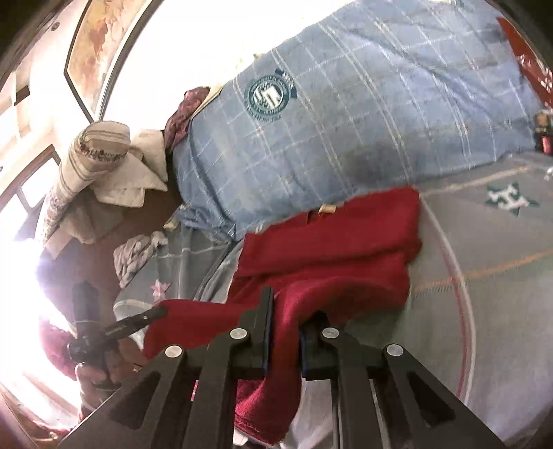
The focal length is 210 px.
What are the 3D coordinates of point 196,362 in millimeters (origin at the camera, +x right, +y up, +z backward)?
(-32, -49, -65)

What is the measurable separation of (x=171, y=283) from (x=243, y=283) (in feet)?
0.920

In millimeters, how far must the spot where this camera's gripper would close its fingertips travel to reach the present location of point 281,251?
276

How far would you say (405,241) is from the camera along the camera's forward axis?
0.241 meters

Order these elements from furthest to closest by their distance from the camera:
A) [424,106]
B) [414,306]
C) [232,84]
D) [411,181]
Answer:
[232,84] → [411,181] → [424,106] → [414,306]

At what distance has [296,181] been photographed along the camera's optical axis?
0.523m

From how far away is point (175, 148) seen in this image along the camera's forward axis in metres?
0.710

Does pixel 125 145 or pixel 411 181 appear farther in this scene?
pixel 125 145

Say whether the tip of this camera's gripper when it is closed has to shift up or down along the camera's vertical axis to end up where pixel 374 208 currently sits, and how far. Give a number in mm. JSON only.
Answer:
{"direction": "up", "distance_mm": 76}

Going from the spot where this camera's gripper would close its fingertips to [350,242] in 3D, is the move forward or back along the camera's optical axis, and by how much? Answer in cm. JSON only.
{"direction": "forward", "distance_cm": 18.0}

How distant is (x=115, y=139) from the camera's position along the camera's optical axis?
0.487 meters

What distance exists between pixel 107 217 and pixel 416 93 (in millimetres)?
977

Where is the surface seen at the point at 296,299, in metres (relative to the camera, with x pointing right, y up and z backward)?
(0.007, -0.030, -0.091)

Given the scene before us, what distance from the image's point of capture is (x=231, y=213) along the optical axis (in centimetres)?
67.3

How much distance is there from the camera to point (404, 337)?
0.571 feet

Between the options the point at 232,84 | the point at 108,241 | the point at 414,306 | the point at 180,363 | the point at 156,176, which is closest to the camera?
the point at 180,363

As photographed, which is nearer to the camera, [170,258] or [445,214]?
[445,214]

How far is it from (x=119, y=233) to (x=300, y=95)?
74.6 cm

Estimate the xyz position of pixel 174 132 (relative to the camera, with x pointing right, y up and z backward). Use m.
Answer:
(-0.412, 0.390, -0.686)

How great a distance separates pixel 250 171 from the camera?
0.582m

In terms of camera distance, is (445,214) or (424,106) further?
(424,106)

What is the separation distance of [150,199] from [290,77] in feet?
2.142

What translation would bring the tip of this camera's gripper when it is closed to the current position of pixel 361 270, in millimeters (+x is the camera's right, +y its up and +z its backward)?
(108, -15, -139)

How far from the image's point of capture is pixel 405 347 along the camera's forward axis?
0.165 m

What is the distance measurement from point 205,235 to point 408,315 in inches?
25.29

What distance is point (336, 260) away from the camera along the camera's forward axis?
31.2 centimetres

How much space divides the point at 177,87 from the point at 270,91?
0.536m
